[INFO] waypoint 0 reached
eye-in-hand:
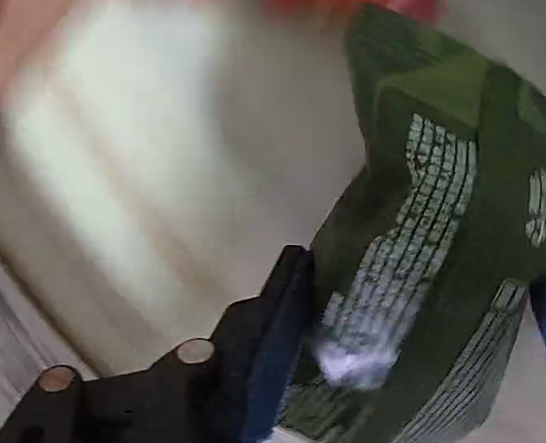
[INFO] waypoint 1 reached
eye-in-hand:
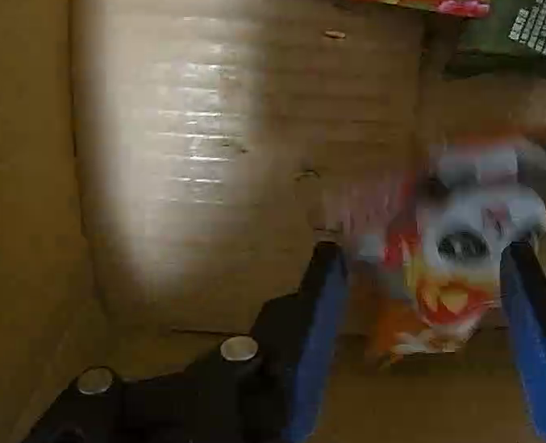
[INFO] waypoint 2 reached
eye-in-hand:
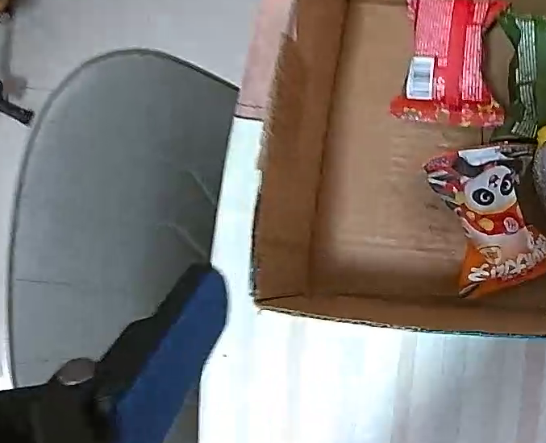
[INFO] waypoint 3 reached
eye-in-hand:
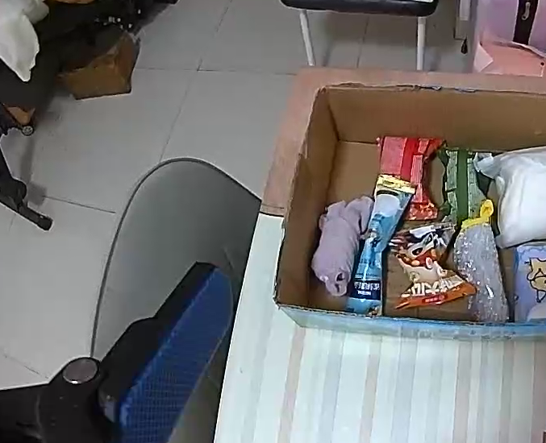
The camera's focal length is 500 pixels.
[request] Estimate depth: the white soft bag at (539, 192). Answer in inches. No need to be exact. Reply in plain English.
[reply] The camera sees the white soft bag at (539, 192) at a depth of 18 inches.
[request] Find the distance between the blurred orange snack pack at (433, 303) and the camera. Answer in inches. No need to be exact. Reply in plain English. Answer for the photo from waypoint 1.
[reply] In camera coordinates, the blurred orange snack pack at (433, 303) has a depth of 6 inches.
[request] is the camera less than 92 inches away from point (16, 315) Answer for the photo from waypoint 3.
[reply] yes
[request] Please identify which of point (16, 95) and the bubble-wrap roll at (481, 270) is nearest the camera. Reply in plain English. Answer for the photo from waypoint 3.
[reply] Between point (16, 95) and the bubble-wrap roll at (481, 270), the one more in the foreground is the bubble-wrap roll at (481, 270).
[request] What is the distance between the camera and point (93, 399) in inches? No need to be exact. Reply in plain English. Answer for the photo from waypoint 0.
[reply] Relative to the camera, point (93, 399) sits at a depth of 3 inches.
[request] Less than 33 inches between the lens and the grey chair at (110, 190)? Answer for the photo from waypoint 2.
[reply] yes
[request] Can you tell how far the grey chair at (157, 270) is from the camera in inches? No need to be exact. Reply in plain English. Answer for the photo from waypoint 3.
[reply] The camera is separated from the grey chair at (157, 270) by 21 inches.
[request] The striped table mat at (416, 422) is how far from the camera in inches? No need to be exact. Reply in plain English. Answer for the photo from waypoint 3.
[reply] The striped table mat at (416, 422) lies at roughly 19 inches from the camera.
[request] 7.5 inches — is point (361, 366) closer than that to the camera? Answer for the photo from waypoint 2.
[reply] no
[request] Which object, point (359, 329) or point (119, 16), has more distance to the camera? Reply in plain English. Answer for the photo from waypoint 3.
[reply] Of point (359, 329) and point (119, 16), the one with the larger depth is point (119, 16).
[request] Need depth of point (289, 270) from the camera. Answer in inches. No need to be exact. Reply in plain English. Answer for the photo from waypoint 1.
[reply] Seen from the camera, point (289, 270) lies at a depth of 8 inches.
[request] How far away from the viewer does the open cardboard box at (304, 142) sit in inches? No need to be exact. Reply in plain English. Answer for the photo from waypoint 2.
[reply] Relative to the camera, the open cardboard box at (304, 142) sits at a depth of 13 inches.
